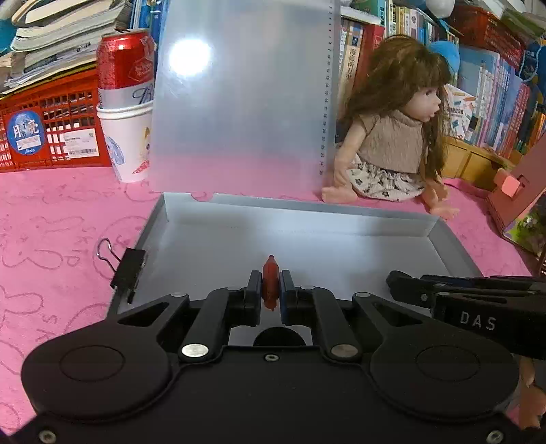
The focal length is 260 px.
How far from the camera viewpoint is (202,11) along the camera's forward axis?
0.232 m

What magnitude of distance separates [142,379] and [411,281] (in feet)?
0.601

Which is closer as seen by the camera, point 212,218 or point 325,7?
point 212,218

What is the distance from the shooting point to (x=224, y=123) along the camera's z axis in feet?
0.939

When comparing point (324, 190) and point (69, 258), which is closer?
point (69, 258)

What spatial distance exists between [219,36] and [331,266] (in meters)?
0.289

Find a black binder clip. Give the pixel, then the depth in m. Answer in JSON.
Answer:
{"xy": [128, 273], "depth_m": 0.145}

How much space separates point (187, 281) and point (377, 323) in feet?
0.498

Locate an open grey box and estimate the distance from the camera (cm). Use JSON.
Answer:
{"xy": [341, 209], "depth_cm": 24.6}

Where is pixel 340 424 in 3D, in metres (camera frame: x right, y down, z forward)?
(0.013, 0.041, 0.036)

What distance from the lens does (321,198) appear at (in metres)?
0.311

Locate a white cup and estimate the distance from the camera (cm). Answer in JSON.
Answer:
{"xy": [128, 143], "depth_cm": 25.4}

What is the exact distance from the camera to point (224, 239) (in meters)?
0.225

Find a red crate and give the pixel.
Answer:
(51,130)

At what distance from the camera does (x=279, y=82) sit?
0.288 m

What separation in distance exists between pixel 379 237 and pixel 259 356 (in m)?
0.233

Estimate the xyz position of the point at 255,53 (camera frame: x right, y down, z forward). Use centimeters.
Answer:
(-2.0, -20.0, 26.9)

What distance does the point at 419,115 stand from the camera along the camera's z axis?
0.272 meters

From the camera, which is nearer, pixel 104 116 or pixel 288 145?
pixel 104 116

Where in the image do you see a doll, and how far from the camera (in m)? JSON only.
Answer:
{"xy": [389, 137], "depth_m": 0.307}

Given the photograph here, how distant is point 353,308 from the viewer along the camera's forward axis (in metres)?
0.089

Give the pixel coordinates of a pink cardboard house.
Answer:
(515,198)

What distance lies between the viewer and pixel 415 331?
6.1 cm
